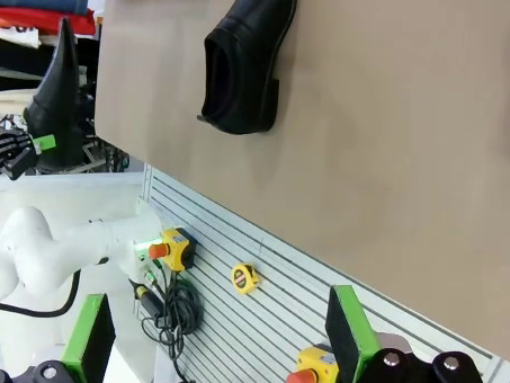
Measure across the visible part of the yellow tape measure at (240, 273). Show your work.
True size ≈ 6.1 cm
Opposite edges: (234, 265), (253, 288)
Apparent size = √((253 − 234)² + (288 − 265)²) = 30 px
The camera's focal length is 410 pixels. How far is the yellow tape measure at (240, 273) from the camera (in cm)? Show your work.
Distance = focal length × true size / apparent size = 410 × 6.1 / 30 = 83.4 cm
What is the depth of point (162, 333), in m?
1.084
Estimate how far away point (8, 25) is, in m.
1.618
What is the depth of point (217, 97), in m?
0.520
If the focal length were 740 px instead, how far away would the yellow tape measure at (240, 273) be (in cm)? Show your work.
Distance = focal length × true size / apparent size = 740 × 6.1 / 30 = 150.5 cm
